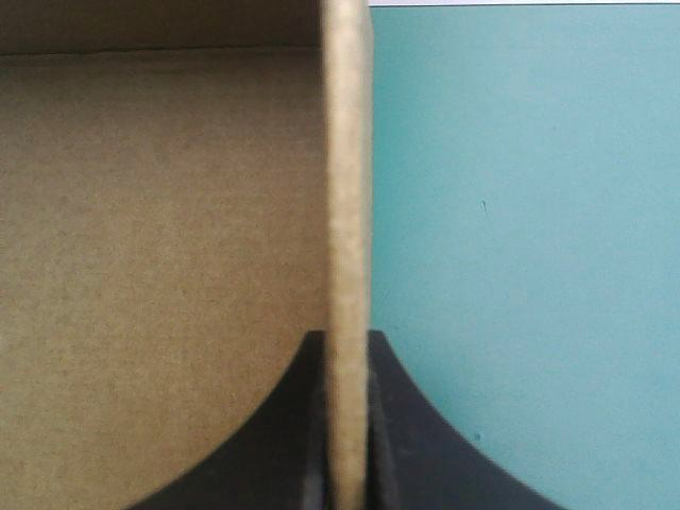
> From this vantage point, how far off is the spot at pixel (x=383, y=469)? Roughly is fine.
The scene depth at the spot at pixel (x=383, y=469) is 7cm.
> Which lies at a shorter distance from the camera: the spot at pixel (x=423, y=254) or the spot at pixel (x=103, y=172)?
When the spot at pixel (x=423, y=254) and the spot at pixel (x=103, y=172) are compared by distance to the camera, the closer is the spot at pixel (x=103, y=172).
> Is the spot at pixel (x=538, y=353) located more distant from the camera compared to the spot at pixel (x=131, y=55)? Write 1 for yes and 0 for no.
1
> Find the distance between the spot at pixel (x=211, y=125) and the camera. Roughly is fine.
Relative to the camera, the spot at pixel (x=211, y=125) sits at a depth of 18cm.
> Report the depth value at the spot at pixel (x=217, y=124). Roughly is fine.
The spot at pixel (x=217, y=124) sits 18cm from the camera.
